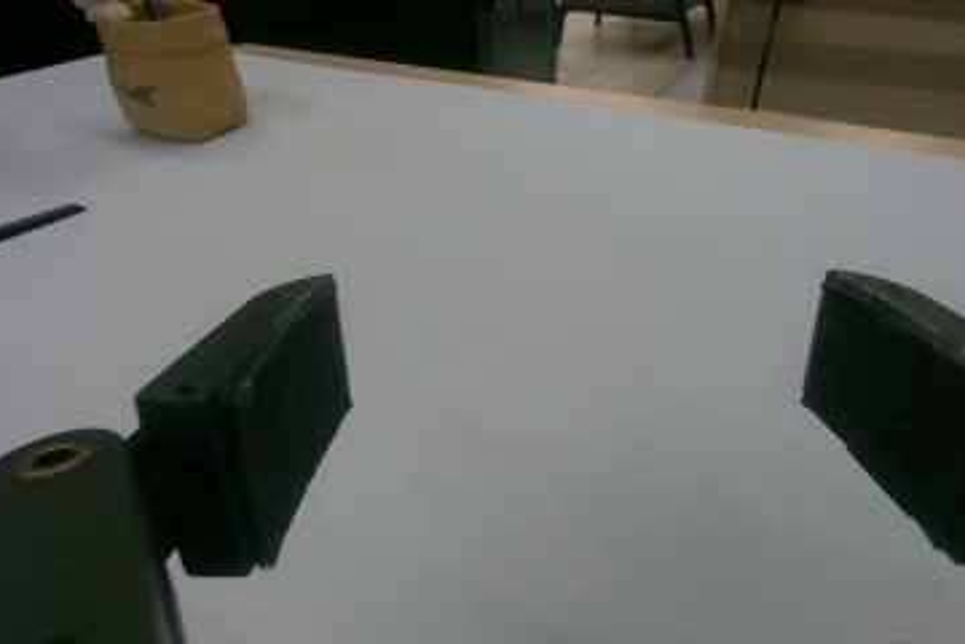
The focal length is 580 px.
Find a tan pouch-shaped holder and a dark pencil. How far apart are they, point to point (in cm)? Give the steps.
Tan pouch-shaped holder: pixel (170, 65), depth ~ 37.0 cm
Dark pencil: pixel (1, 234), depth ~ 29.7 cm
Offset in the image plane ~ 12.6 cm
Depth offset = 37.0 - 29.7 = 7.3 cm
Total distance = sqrt(offset in the image plane**2 + depth offset**2) = sqrt(12.6**2 + 7.3**2) = 14.6 cm
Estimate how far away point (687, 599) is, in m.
0.148
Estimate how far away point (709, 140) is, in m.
0.394
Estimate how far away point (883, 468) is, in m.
0.086
